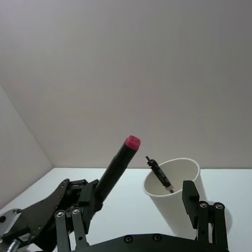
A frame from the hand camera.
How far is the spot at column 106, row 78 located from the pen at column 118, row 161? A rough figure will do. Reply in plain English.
Roughly 344 millimetres.
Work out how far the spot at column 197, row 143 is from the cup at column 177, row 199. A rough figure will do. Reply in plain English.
Around 212 millimetres, point to point.
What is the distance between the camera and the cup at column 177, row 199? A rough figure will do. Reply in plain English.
277 millimetres.
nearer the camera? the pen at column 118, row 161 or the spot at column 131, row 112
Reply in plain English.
It looks like the pen at column 118, row 161 is nearer.
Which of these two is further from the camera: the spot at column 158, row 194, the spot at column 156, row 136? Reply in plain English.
The spot at column 156, row 136 is more distant.
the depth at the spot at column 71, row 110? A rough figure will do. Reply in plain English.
That's 651 millimetres.
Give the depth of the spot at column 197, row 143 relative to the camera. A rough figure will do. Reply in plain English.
Roughly 462 millimetres.
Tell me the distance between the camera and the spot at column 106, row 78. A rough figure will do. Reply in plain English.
Roughly 505 millimetres.
